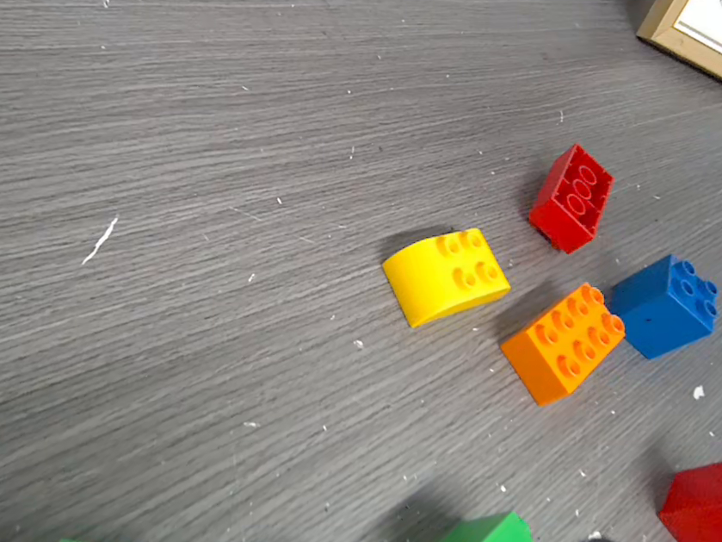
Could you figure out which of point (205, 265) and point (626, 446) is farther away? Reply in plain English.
Of point (205, 265) and point (626, 446), the more distant from the viewpoint is point (626, 446).
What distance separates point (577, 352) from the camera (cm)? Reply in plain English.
The range from the camera to point (577, 352) is 29.2cm.
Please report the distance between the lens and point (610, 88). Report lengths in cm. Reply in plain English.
The estimated depth of point (610, 88) from the camera is 50.9cm.
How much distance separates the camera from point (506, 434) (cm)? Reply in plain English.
Relative to the camera, point (506, 434) sits at a depth of 27.4cm.
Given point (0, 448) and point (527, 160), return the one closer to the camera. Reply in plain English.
Looking at point (0, 448) and point (527, 160), what sits nearer the lens is point (0, 448).
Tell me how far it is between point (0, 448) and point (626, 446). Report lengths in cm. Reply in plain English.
The distance separating point (0, 448) and point (626, 446) is roughly 28.5cm.
